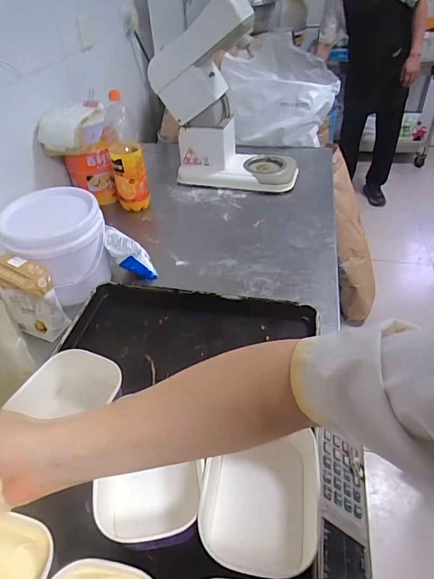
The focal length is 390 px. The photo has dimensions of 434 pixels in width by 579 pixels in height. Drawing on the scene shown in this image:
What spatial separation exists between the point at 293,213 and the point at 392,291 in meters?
1.346

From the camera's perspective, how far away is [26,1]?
1.180 m

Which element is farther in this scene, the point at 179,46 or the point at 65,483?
the point at 179,46

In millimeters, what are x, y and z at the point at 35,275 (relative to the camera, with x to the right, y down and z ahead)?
(-344, -27, 746)

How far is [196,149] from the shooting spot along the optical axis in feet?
4.340

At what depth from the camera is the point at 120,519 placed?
43.6 centimetres

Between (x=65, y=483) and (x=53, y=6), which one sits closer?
(x=65, y=483)

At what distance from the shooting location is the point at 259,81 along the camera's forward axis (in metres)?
1.415

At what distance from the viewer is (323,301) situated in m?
0.873

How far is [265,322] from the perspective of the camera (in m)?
0.646

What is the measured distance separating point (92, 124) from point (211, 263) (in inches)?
20.63

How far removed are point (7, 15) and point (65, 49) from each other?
18.2cm

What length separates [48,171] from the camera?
45.33 inches

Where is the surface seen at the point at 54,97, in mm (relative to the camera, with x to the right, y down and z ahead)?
(-455, -537, 1103)

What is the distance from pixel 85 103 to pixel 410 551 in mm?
1630

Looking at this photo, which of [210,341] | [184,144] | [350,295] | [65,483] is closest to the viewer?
[65,483]

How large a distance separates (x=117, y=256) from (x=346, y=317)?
1.264 metres

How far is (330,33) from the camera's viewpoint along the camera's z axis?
6.722 feet

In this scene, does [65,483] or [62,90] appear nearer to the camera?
[65,483]

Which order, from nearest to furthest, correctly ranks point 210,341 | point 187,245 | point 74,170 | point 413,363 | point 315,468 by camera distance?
point 413,363, point 315,468, point 210,341, point 187,245, point 74,170

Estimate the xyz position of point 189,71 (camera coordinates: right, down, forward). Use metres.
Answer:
(-0.073, -0.574, 1.037)

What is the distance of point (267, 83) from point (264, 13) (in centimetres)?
72.2

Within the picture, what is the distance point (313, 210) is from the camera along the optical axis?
1.168m
